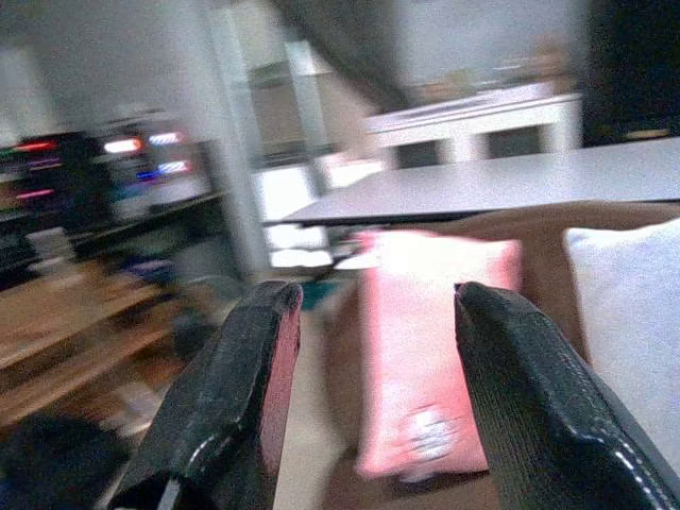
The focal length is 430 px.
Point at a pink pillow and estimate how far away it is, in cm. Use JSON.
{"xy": [421, 435], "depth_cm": 60.0}
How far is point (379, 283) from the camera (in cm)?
67.8
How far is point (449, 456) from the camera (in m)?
0.604
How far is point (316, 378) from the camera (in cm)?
80.5
